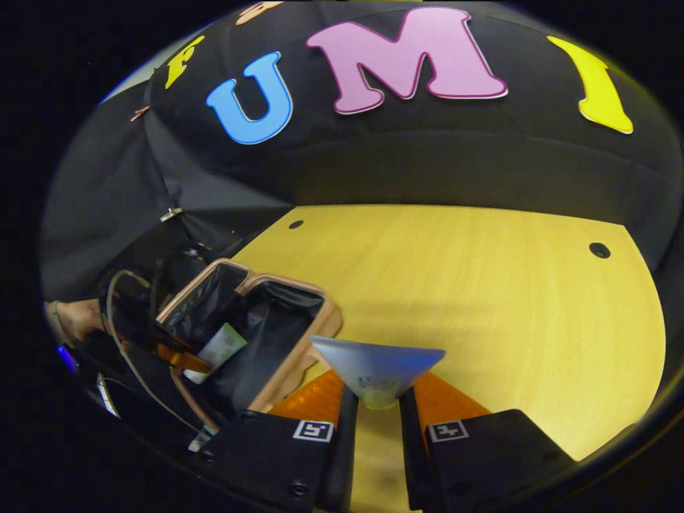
Give the depth of the bench at [472, 285] relative to the camera. Answer in cm. Return JSON. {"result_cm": 33.7}
Is the surface at [422, 385] or the surface at [516, 151] the nearer one? Return JSON. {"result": "surface at [422, 385]"}
Camera-to-grey-blue tube at [376, 367] range in cm? Return JSON. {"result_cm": 8.4}
State how much farther from the camera the surface at [293, 168] is than the surface at [456, 300]. Answer in cm. Return JSON. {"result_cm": 35.9}
I'm trying to figure out if the surface at [318, 421] or the surface at [344, 261] is closer to the camera. Which? Return JSON. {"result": "surface at [318, 421]"}
